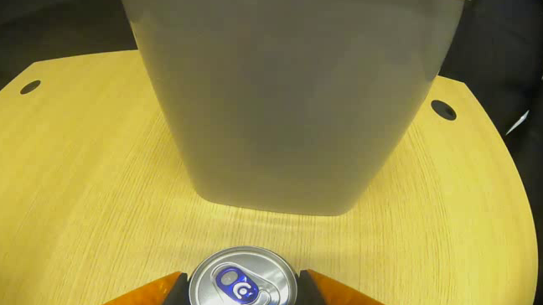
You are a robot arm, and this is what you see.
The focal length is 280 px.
Q1. Which would the camera see as farther away: the spot at (238, 43) or the spot at (187, 90)?
A1. The spot at (187, 90)

Q2. What's the camera's distance to the spot at (271, 99)?
A2. 15.3 centimetres

Q3. what's the real distance the spot at (187, 90) to the spot at (131, 152)
A3. 19.7 centimetres

Q4. In terms of distance from the camera, does the spot at (199, 95) exceed the spot at (90, 183)?
A4. No

Q5. How much distance separates the camera from the spot at (131, 152)?
A5. 30.1 centimetres

Q6. Can you tell how far the spot at (118, 94) is from the camera?
A6. 38.1 centimetres

